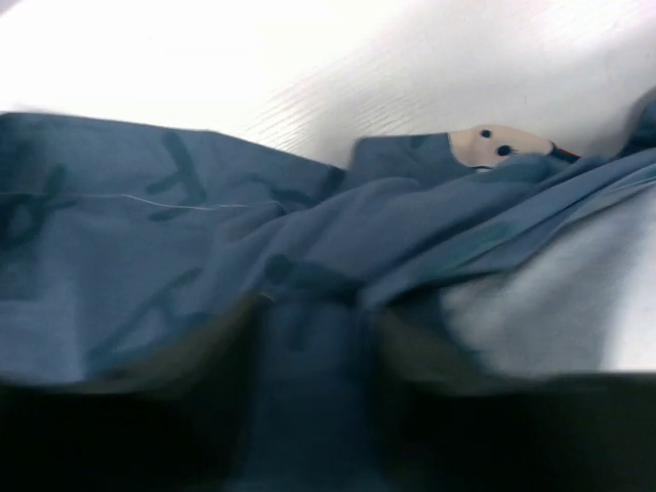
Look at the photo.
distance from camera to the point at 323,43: 23.8 cm
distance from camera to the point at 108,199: 25.0 cm
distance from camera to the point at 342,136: 25.1 cm
